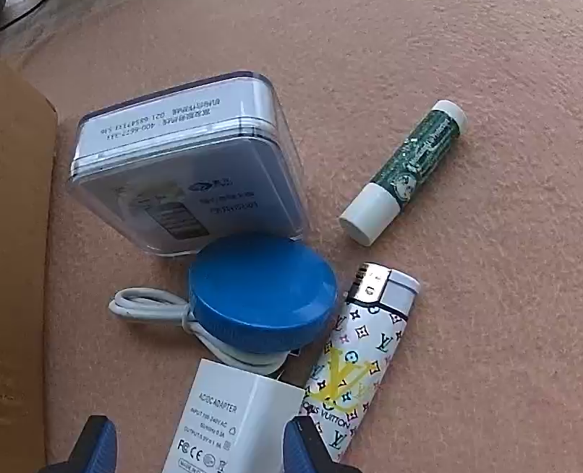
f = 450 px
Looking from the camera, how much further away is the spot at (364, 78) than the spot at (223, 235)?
33 mm
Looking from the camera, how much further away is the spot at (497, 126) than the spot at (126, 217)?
30 mm
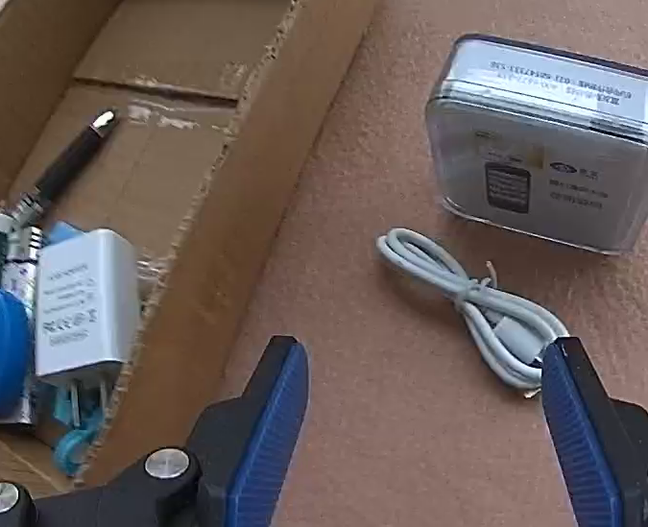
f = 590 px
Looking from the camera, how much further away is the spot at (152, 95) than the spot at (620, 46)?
48 mm
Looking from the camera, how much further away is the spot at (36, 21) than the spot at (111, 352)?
86 mm
